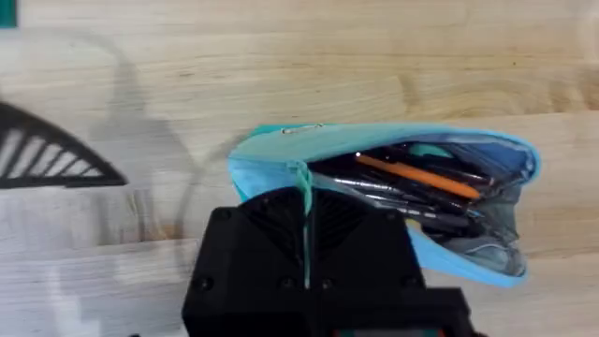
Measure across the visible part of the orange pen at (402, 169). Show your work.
True size ≈ 10.3 cm
Endpoints: (360, 156), (479, 194)
Size in the image = √((479 - 360)² + (194 - 156)²) = 125 px
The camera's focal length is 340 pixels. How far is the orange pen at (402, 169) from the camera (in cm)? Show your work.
Depth = focal length × true size / size in the image = 340 × 10.3 / 125 = 28.0 cm
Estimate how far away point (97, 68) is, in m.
0.30
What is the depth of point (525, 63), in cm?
33.5
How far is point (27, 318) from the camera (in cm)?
28.4
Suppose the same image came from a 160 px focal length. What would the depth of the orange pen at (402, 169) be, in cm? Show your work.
Depth = focal length × true size / size in the image = 160 × 10.3 / 125 = 13.2 cm
